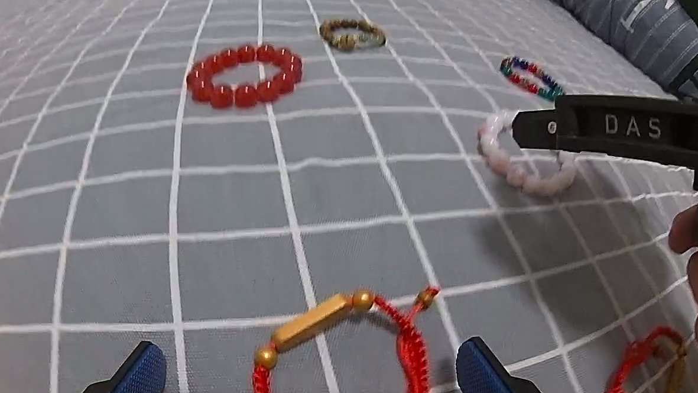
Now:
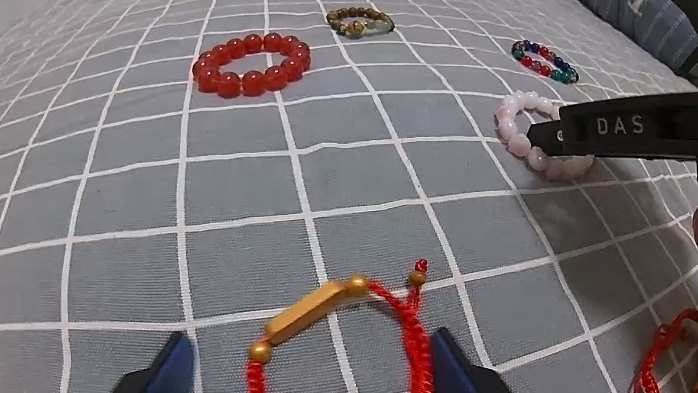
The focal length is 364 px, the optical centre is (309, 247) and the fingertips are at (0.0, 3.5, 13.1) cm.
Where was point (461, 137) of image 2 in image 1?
[446, 156]
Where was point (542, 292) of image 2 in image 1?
[518, 308]
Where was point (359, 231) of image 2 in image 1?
[343, 246]
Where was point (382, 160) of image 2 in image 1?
[368, 177]
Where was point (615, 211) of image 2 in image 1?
[593, 230]
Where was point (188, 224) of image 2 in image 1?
[180, 234]
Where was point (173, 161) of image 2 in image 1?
[167, 171]
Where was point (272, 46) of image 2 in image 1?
[265, 57]
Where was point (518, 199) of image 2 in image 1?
[498, 218]
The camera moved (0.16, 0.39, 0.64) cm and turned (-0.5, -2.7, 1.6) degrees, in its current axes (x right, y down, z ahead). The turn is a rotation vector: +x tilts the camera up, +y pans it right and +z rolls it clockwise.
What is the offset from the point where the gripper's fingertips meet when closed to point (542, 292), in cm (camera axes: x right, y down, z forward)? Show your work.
In image 1: (518, 308)
Lens distortion: too large to triangulate
Estimated depth: about 12.2 cm
Right of the camera: about 9.3 cm
Down from the camera: about 1.8 cm
From the fingertips = (right, down, depth) - fingertips = (9.3, 1.8, 12.2) - (0.0, 3.5, 13.1) = (9.3, -1.7, -0.9) cm
Is that point where the fingertips would close? no
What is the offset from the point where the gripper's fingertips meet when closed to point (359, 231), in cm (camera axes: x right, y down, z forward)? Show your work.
In image 1: (343, 246)
Lens distortion: small
Corrected for the turn = (343, 246) rotated by (0.5, 2.7, -1.6) degrees = (360, 242)
Disparity in y = 242 - 231 = 11 px
Pixels from centre = 242 - 247 = -5 px
Depth = (focal length * move down - pixels from centre * move ahead) / disparity = (364 * 0.39 - (-5) * 0.64) / 11 = (141.96 - (-3.2)) / 11 = 145.16 / 11 = 13.2 cm
Right of the camera = (x - centre x) * depth / focal length = (359 - 309) * 13.2 / 364 = 1.8 cm
Down from the camera = (y - centre y) * depth / focal length = (231 - 247) * 13.2 / 364 = -0.6 cm
From the fingertips = (right, down, depth) - fingertips = (1.8, -0.6, 13.2) - (0.0, 3.5, 13.1) = (1.8, -4.1, 0.1) cm
Is that point where the fingertips would close? no
